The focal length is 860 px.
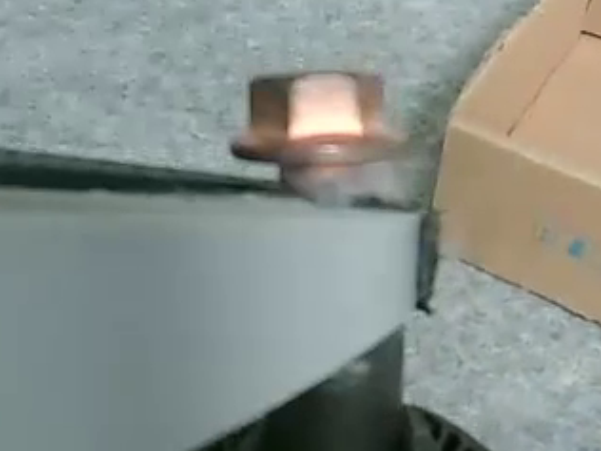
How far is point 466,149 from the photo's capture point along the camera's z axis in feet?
0.741

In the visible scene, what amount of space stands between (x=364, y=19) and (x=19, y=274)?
31.4cm

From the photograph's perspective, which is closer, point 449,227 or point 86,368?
point 86,368

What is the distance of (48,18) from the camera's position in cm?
34.4

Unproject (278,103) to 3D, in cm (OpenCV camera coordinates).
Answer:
(-0.2, -1.4, 9.8)

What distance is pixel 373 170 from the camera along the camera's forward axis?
9.8 cm

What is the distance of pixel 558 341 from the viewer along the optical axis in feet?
0.781

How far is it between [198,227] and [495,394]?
177mm

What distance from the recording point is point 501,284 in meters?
0.252

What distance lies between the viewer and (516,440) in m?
0.215

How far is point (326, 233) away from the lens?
79 mm

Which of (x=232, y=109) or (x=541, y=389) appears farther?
(x=232, y=109)

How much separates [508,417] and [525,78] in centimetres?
13.0

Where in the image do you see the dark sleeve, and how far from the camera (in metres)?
[326, 410], 0.107 metres

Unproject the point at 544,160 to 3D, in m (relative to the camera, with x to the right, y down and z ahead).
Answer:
(0.063, -0.017, 0.216)

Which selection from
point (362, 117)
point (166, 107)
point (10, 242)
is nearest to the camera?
point (10, 242)

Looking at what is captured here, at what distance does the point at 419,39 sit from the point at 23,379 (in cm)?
30.8

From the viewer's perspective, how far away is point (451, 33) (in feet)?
1.151
